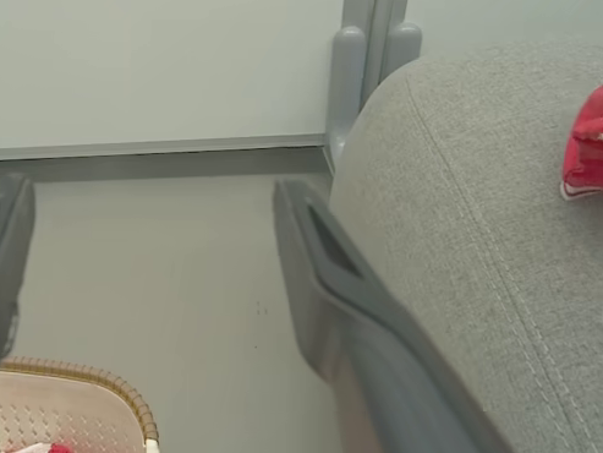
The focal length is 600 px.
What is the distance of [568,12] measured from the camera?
810 millimetres

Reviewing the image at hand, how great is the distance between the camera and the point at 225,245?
0.795 m

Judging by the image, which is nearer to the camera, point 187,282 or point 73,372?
point 73,372

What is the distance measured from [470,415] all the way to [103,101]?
0.779 m

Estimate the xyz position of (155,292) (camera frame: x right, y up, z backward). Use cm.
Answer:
(-17.3, -8.2, -72.7)

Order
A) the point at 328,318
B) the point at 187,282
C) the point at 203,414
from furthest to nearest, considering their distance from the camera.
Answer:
the point at 187,282, the point at 203,414, the point at 328,318

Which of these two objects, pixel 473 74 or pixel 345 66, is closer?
pixel 473 74

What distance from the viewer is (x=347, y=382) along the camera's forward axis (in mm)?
84

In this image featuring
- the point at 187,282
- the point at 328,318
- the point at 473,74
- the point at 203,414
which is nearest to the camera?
the point at 328,318

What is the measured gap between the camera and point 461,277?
1.131 ft

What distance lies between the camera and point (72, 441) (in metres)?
0.500

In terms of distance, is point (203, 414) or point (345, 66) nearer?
point (203, 414)

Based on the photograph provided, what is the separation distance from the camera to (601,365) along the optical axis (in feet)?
0.929

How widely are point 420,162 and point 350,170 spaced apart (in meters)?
0.099

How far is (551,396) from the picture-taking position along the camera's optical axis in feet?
0.933

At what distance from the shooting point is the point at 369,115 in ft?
1.659

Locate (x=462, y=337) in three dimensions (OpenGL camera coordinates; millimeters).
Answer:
(73, -51, -326)

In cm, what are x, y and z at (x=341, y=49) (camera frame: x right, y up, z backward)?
(5.1, 22.2, -77.8)

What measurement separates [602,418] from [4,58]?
0.721m

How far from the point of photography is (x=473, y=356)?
318mm

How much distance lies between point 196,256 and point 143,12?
1.044 feet

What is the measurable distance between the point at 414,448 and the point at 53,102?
0.798 metres

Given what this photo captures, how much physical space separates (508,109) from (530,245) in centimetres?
11.3
